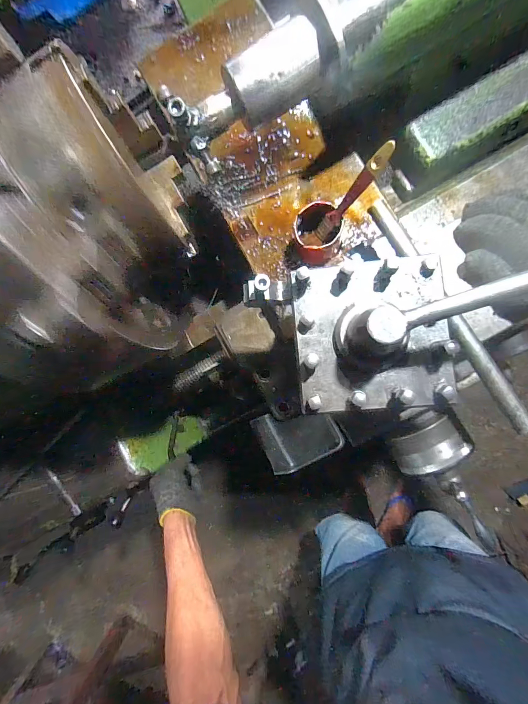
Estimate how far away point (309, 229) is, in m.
0.417
